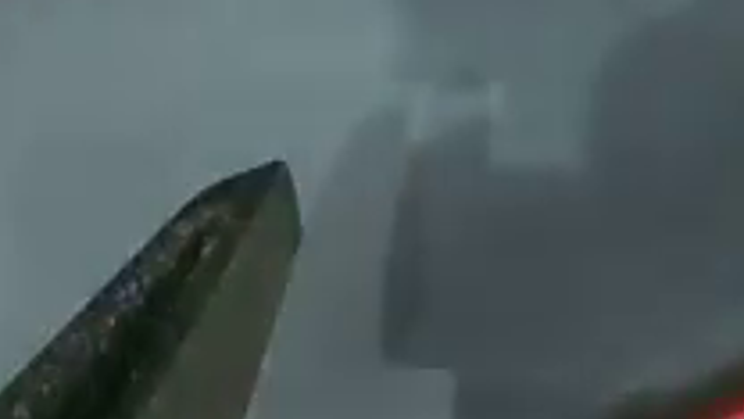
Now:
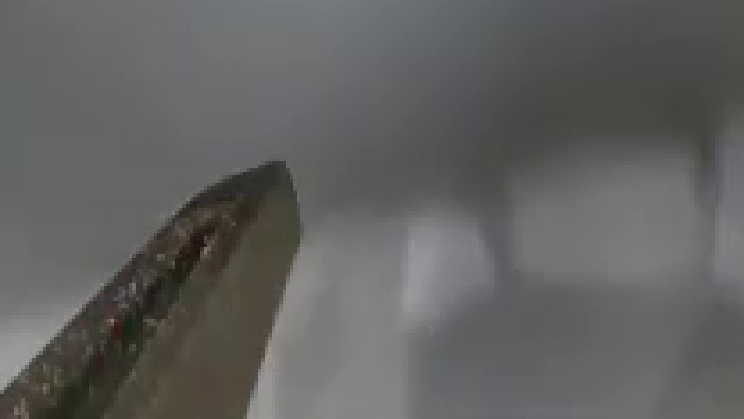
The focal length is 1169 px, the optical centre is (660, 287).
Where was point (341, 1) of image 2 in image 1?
out of view
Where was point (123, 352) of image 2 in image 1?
on the gripper
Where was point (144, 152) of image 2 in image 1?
out of view
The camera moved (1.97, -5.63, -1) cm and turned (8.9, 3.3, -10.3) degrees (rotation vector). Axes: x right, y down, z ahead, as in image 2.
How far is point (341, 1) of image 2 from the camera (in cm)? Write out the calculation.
Same point in image 1: out of view, so can't triangulate
Depth by eye ≈ 24.3 cm
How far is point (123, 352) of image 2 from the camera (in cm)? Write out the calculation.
Same point in image 1: it moves with the camera, so can't triangulate
Depth by eye ≈ 9.7 cm
